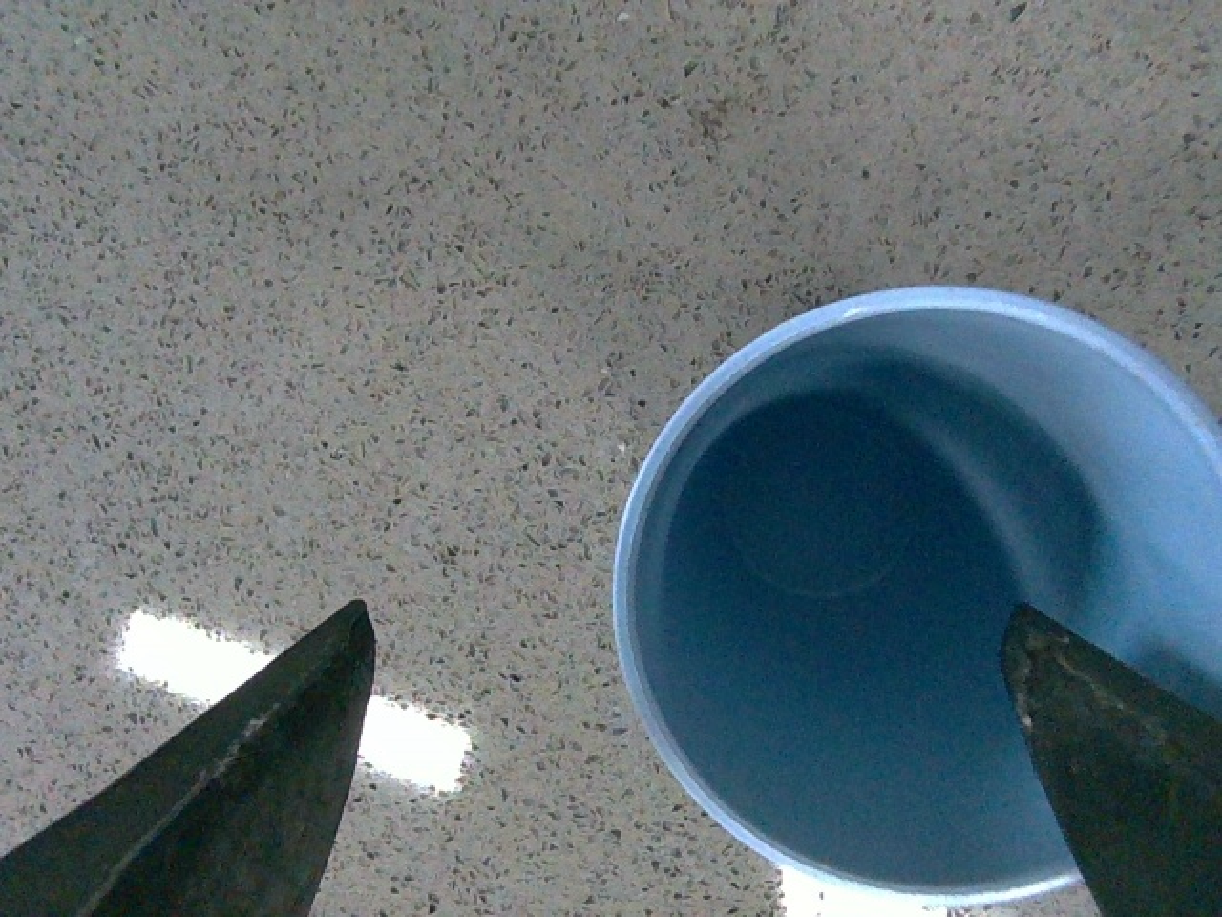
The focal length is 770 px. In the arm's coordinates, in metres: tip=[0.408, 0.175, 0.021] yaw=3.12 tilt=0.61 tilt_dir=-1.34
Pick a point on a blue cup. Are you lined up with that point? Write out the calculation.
Blue cup: at (923, 459)
Where the gripper would land if lowered straight down: (677, 629)
Gap right in the image ≈ 0.054 m
Gap up in the image ≈ 0.031 m
Image right, in the arm's axes = (cos(yaw), sin(yaw)) = (cos(3.12), sin(3.12)) = (-1.000, 0.022)
Image up, in the arm's axes = (-sin(yaw), cos(yaw)) = (-0.022, -1.000)
Move = gap right × image right + gap up × image up = 0.054 × (-1.000, 0.022) + 0.031 × (-0.022, -1.000) = (-0.055, -0.030) m
Goal = tip + move = (0.408, 0.175) + (-0.055, -0.030) = (0.353, 0.145) m
Length of the move = √((-0.055)² + (-0.030)²) = 0.063 m
Lined up (within 0.02 m)? 0.063 ≥ 0.02, so no
